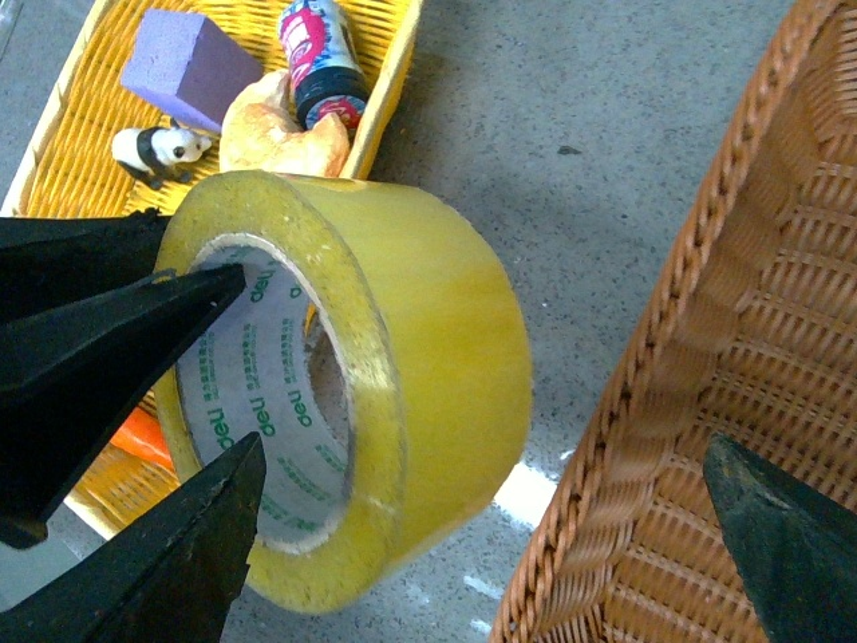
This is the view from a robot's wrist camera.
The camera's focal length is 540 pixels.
Prompt: Sighting down the gripper, is the tape at pixel (x=402, y=335) within 1.5 inches of that line? (Y/N)
Response: Y

Prompt: How far ahead, along the approach direction, is the tape at pixel (x=402, y=335) from the gripper fingers?
Response: Around 0.6 inches

